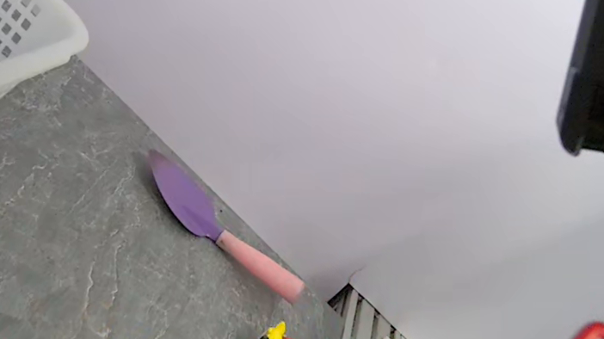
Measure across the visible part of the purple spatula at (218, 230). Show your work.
Real size ≈ 19.5 cm
Edges: (151, 168), (294, 301)
Size in the image = √((294 − 151)² + (301 − 168)²) = 195 px
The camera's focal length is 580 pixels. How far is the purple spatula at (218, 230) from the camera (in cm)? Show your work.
Distance = focal length × real size ÷ size in the image = 580 × 19.5 ÷ 195 = 58.0 cm
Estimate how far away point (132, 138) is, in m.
0.63
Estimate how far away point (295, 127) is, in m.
0.70
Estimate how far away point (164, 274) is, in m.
0.53
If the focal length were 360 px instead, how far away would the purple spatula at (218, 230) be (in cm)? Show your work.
Distance = focal length × real size ÷ size in the image = 360 × 19.5 ÷ 195 = 36.0 cm
